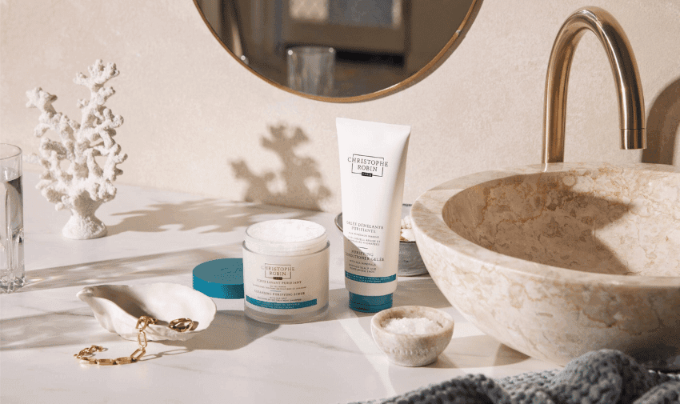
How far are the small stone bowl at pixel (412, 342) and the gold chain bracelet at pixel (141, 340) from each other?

roughly 25.4cm

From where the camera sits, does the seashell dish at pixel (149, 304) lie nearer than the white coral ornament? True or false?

true

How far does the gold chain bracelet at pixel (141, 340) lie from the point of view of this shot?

roughly 93.4cm

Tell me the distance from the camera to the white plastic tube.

roughly 98.8cm

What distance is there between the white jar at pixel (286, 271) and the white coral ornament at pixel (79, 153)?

roughly 38.7cm

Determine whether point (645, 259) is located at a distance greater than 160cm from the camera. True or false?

false

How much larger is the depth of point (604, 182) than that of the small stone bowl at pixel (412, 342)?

roughly 18.2cm

